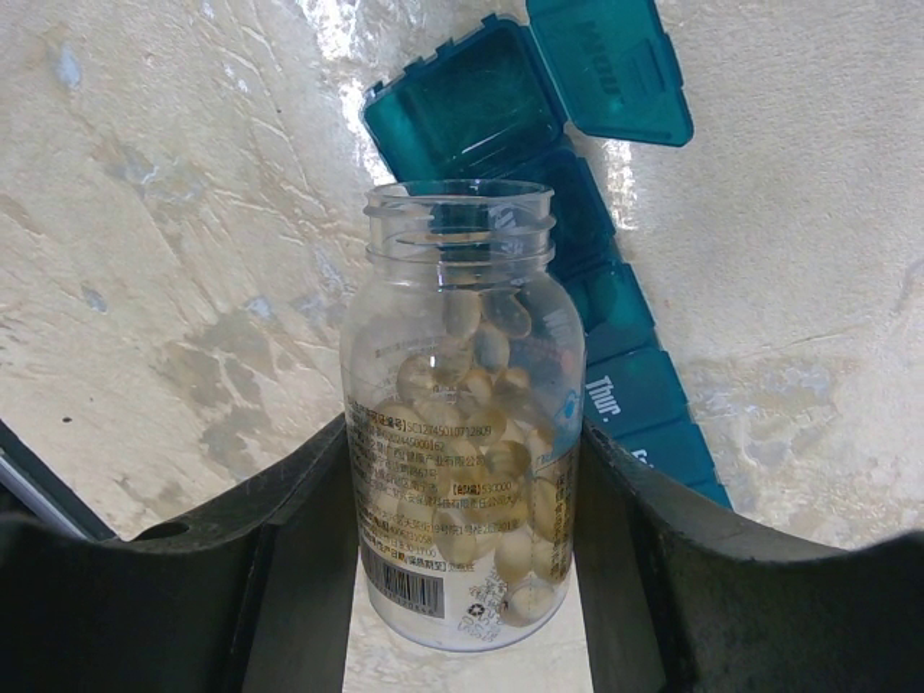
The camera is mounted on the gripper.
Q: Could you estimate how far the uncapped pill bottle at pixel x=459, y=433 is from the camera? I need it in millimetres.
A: 102 millimetres
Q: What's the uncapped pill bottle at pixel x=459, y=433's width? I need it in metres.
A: 0.047 metres
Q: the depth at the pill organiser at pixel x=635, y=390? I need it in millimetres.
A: 158 millimetres
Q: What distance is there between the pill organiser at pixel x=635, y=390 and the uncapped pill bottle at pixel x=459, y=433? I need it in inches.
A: 2.9 inches
